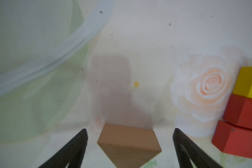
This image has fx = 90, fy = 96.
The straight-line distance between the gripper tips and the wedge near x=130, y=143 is 9 mm.
